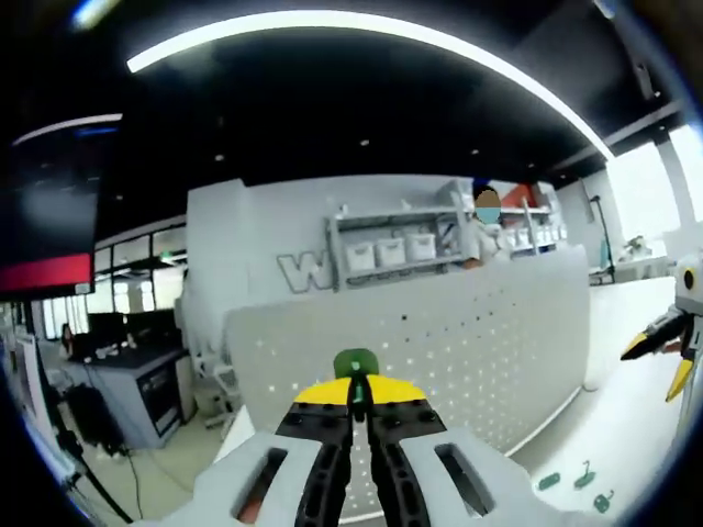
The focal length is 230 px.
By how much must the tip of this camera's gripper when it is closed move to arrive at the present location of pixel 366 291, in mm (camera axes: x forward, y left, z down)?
(116, -14, -27)

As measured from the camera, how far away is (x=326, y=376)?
224 millimetres

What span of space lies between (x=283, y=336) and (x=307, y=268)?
97.61 inches

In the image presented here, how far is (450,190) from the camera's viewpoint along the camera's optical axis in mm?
2666

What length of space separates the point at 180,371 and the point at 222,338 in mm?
632

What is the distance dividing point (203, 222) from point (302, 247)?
1236 mm

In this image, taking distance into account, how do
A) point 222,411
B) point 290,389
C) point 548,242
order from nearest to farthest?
point 290,389 < point 222,411 < point 548,242

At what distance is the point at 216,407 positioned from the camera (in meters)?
1.485

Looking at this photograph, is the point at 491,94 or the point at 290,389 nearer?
the point at 290,389

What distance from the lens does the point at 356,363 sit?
0.113 metres

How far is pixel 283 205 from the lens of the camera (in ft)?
8.651

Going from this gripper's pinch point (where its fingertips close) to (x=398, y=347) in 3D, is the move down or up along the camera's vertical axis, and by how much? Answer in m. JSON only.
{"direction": "down", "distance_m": 0.035}

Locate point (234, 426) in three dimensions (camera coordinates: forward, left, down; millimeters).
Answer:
(523, 368, 482)

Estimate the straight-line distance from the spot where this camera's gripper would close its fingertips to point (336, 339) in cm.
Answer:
10.9

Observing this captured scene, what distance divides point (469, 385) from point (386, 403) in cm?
25.1

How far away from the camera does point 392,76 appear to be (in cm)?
145.0

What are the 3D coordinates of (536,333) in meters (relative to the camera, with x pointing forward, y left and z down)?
(0.286, -0.298, 0.106)

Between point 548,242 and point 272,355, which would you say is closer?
point 272,355

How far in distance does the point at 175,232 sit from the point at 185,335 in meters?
1.778

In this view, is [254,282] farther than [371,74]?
Yes

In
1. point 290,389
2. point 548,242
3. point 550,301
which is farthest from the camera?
point 548,242

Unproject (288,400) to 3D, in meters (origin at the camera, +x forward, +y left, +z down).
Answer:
(0.213, 0.070, 0.139)

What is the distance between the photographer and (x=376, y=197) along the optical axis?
9.459 ft

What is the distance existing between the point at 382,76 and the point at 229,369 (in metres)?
2.801

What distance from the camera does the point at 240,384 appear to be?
205 millimetres

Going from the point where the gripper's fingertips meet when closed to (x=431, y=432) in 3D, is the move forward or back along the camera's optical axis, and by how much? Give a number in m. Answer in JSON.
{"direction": "back", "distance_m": 0.070}

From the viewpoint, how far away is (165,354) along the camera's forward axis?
59.99 inches
